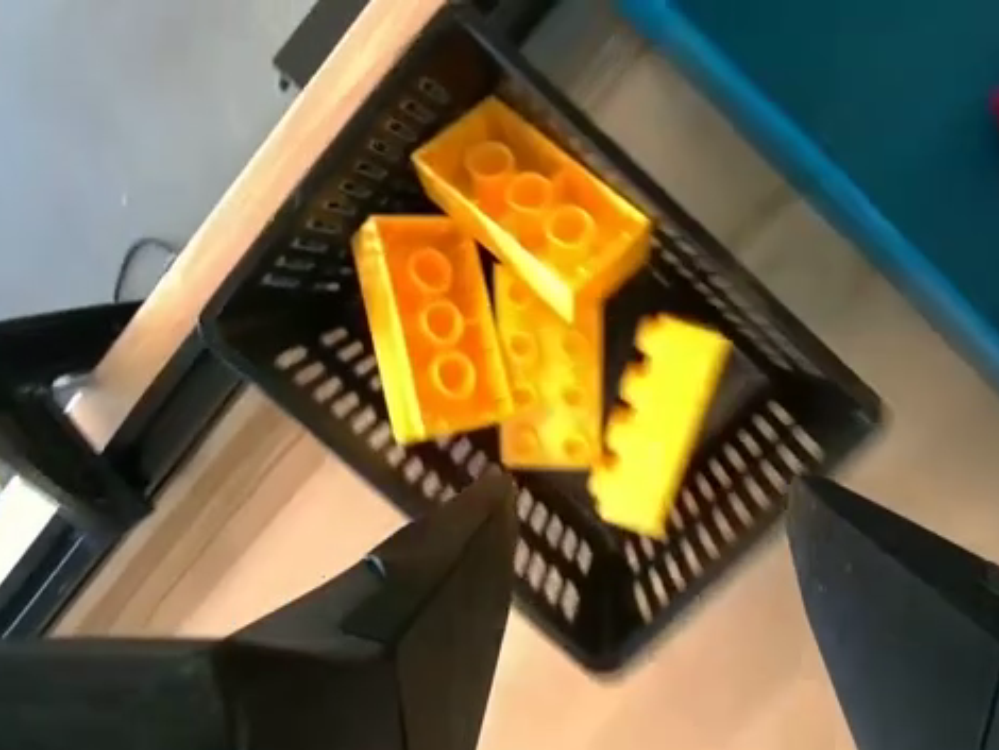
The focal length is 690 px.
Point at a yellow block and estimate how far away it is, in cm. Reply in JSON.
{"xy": [670, 381], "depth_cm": 20.4}
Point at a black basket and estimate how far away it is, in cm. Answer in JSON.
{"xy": [608, 583], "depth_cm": 22.7}
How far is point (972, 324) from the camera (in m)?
0.17
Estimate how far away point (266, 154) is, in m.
0.23
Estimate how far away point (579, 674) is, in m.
0.26
